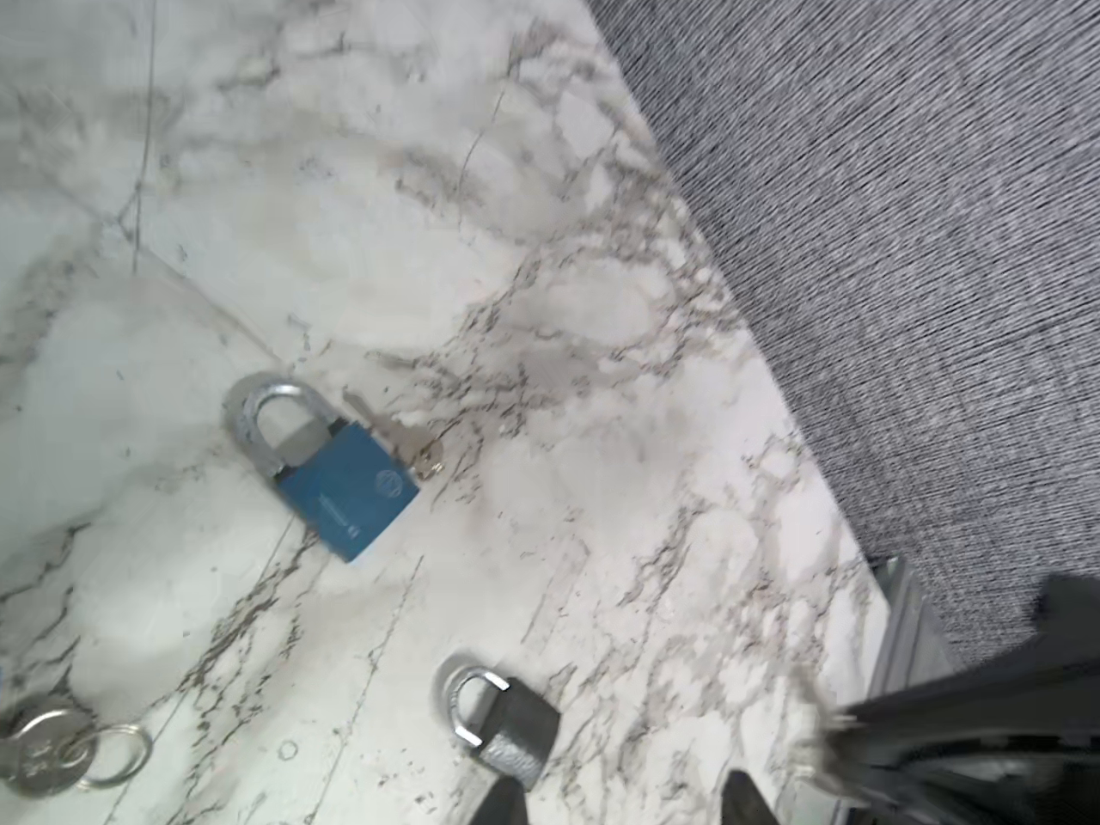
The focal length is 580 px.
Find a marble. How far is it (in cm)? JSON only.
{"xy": [134, 178], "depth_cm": 19.4}
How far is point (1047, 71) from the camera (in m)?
0.359
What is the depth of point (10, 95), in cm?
17.8
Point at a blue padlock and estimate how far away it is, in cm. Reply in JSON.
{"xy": [346, 490], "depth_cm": 20.3}
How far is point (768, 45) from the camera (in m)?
0.427
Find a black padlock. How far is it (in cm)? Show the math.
Position in the image: (512, 744)
Edge pixels: (449, 694), (551, 750)
Apparent size = √((551 − 449)² + (750 − 694)²) = 116 px
Actual size ≈ 4.7 cm
Distance = focal length × actual size ÷ apparent size = 580 × 4.7 ÷ 116 = 23.5 cm
